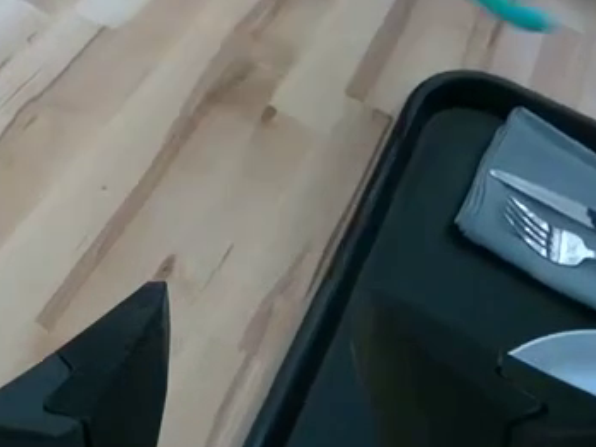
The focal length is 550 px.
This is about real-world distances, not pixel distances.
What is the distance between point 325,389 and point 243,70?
0.808ft

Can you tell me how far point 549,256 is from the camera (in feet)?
1.324

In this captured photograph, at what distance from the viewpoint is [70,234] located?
33.0cm

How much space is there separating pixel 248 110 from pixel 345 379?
204mm

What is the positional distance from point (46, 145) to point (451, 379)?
34.7cm

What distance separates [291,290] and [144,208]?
108 mm

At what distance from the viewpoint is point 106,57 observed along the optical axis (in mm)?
403

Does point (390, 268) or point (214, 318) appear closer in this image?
point (214, 318)

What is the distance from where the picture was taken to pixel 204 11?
453 mm

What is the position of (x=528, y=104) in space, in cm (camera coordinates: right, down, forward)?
(17.7, -9.3, 46.2)

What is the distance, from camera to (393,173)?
1.325ft

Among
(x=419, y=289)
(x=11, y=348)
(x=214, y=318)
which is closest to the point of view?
(x=11, y=348)

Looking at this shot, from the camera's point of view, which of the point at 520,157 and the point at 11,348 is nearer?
the point at 11,348

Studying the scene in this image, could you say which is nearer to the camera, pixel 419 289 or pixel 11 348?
pixel 11 348

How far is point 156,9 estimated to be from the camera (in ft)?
1.447

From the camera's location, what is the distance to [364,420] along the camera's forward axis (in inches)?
12.81

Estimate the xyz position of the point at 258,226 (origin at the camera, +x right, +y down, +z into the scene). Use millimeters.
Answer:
(-27, 2, 368)

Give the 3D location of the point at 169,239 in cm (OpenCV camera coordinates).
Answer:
(-8.2, 1.0, 34.6)

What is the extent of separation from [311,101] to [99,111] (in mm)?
161

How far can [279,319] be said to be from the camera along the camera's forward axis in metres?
0.341

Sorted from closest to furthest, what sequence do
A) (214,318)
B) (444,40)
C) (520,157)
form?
(214,318), (520,157), (444,40)

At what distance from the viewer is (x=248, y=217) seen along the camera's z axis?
0.368 m

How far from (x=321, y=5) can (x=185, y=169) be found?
216 millimetres
